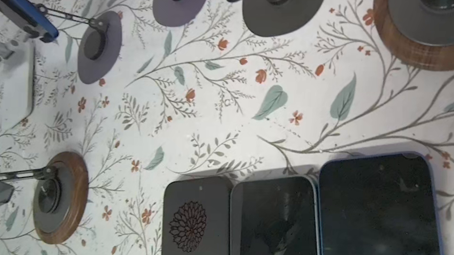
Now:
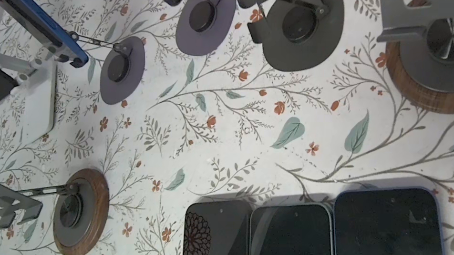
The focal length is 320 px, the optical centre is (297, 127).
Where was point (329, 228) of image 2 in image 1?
[314, 201]
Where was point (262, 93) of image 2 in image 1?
[242, 61]
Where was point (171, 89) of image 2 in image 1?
[149, 64]
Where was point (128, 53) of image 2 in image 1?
[104, 28]
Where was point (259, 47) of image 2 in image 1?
[239, 12]
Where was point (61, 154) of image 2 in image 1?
[41, 139]
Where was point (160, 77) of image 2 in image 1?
[138, 51]
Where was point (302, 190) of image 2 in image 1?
[286, 162]
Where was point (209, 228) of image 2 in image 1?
[189, 207]
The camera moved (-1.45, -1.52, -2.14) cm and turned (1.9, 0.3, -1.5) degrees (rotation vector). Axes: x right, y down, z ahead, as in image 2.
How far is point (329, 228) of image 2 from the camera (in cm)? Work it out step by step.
Match in image 1: (314, 201)
Lens distortion: small, but non-square pixels can throw off triangulation
Depth by eye ≈ 23.3 cm
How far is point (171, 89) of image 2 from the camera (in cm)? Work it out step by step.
Match in image 1: (149, 64)
Lens distortion: small
With the camera's turn undone = (149, 64) rotated by (-1.9, -0.3, 1.5) degrees = (149, 71)
Parallax in x = 149 - 171 = -22 px
Pixels from centre = 149 - 297 = -148 px
Depth = (focal length × move right - pixels from centre × move ahead) / parallax = (320 × (-1.45) - (-148) × (-2.14)) / (-22) = (-464 - 316.72) / (-22) = -780.72 / (-22) = 35.5 cm
